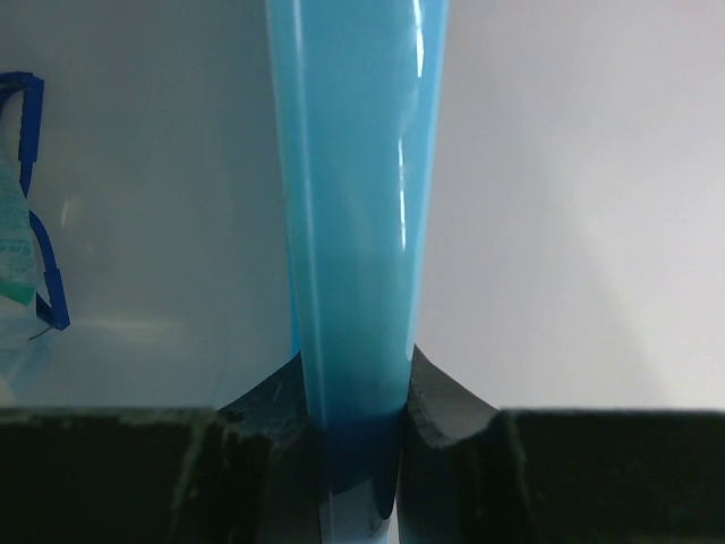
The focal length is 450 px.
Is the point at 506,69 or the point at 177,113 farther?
the point at 506,69

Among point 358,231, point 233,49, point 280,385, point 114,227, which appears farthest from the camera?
point 114,227

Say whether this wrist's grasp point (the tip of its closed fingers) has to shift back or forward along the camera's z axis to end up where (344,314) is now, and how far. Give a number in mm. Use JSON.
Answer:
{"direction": "back", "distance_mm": 73}

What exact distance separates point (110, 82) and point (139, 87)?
15mm

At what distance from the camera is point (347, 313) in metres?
0.076

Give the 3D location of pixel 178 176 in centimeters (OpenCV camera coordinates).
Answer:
(-11.3, -6.0, 26.4)

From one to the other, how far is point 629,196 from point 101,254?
47.6cm

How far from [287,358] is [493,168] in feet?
0.899

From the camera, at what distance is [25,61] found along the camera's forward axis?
0.731 feet

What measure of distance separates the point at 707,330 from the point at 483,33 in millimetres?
437

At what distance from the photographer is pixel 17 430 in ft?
0.108

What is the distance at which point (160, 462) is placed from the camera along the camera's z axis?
0.032 metres

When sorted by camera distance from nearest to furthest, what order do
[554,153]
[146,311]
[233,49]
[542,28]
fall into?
[233,49], [146,311], [542,28], [554,153]

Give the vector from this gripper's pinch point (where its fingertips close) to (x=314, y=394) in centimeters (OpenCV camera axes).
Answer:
(-0.8, 0.3, -6.5)

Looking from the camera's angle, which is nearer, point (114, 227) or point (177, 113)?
point (177, 113)

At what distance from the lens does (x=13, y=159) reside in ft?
0.779

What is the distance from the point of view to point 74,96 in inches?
9.22

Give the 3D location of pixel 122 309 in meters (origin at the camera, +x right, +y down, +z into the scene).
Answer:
(-0.177, 0.024, 0.319)

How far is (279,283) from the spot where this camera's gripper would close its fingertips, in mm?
174

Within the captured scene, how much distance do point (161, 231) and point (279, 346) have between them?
4.65 inches

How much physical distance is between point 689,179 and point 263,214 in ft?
1.388

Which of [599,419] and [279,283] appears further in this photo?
[279,283]

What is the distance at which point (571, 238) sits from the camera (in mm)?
476

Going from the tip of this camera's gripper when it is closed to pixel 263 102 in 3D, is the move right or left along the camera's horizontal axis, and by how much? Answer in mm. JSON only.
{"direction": "left", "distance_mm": 55}

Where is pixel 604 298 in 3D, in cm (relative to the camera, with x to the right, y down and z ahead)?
(27.3, 2.5, 50.7)

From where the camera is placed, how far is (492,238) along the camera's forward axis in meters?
0.484

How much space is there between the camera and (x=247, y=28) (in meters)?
0.220
